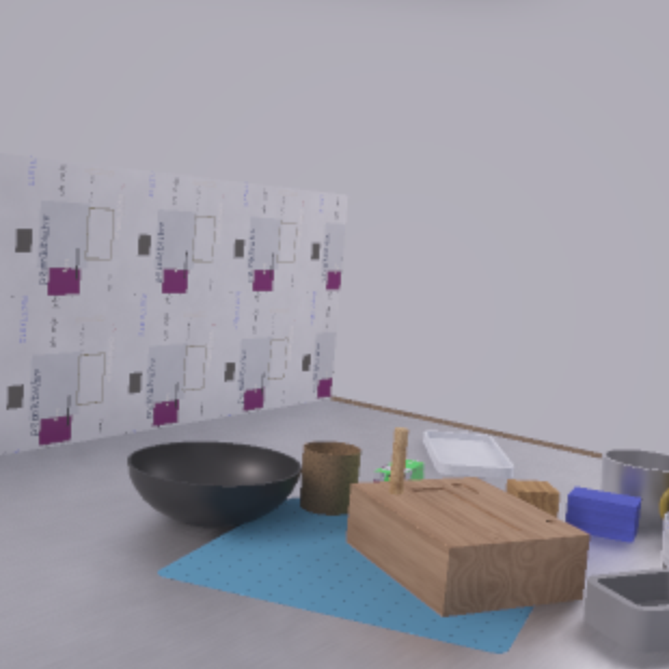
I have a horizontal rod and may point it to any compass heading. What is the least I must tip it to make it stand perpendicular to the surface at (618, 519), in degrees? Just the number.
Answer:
0
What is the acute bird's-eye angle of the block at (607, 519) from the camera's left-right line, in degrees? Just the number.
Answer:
25
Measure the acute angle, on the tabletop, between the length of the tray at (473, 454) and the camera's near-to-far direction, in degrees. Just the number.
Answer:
2
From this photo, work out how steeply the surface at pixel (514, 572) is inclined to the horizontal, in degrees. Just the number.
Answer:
90
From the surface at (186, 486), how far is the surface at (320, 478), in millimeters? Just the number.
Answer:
182
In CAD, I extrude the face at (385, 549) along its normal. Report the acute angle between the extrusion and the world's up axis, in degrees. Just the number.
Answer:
90
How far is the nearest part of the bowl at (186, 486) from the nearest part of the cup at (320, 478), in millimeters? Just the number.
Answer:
13
